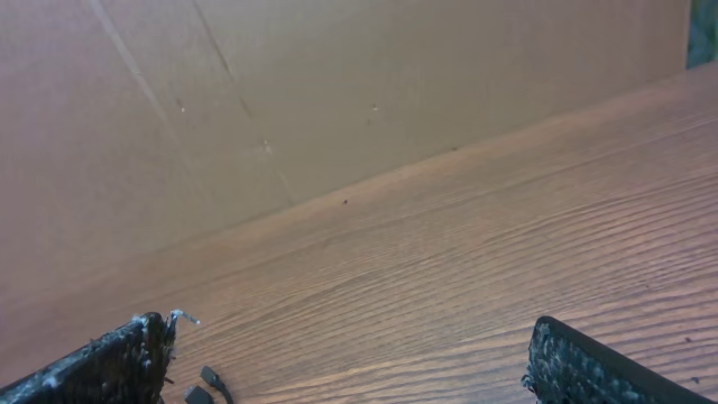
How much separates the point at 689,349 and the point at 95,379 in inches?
12.01

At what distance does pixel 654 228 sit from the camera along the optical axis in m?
0.313

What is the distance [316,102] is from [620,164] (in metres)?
0.415

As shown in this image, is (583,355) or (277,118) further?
(277,118)

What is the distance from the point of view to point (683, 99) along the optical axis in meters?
0.477

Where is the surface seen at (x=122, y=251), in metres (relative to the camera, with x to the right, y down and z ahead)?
(-0.454, 0.101, 0.704)

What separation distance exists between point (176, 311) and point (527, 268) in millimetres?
437

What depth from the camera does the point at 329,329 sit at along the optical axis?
35.4 centimetres

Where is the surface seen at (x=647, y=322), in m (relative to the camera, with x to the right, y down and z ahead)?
(0.199, 0.084, 0.246)

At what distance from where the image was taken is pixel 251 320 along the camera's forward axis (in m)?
0.411

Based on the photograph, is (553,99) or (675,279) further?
(553,99)

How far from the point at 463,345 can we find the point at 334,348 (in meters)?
0.115

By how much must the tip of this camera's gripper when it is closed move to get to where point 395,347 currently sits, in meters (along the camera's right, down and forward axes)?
(0.033, 0.089, 0.212)

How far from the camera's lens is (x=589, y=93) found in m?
0.564

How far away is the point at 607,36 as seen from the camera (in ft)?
1.731

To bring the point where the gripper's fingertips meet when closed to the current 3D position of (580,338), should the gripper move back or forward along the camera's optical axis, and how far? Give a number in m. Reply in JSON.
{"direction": "back", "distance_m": 0.018}

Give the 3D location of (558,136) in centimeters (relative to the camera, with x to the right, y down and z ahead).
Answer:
(28.7, -9.1, 51.5)

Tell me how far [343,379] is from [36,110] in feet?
2.150

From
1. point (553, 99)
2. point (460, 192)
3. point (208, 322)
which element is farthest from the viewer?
point (553, 99)

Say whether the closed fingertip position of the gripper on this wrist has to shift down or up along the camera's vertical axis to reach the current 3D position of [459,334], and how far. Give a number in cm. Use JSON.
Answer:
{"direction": "down", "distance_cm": 7.5}

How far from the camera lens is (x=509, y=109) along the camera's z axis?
1.894ft

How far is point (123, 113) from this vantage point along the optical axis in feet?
1.930

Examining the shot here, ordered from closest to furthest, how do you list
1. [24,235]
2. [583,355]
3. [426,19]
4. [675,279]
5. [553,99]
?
[583,355] < [675,279] < [426,19] < [553,99] < [24,235]

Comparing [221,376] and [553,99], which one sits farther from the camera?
[553,99]

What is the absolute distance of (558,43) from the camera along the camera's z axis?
53.3 cm

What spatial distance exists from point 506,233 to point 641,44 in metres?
0.404

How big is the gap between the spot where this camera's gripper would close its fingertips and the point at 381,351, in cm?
23.5
